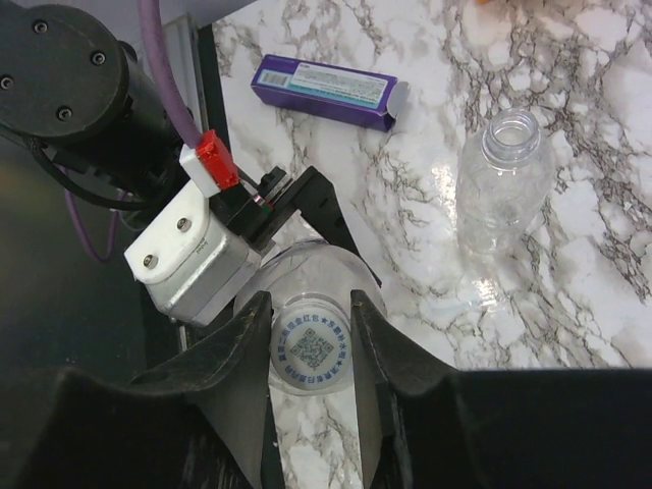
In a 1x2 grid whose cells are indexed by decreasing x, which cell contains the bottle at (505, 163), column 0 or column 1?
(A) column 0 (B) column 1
(A)

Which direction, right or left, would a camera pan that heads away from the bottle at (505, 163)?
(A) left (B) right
(A)

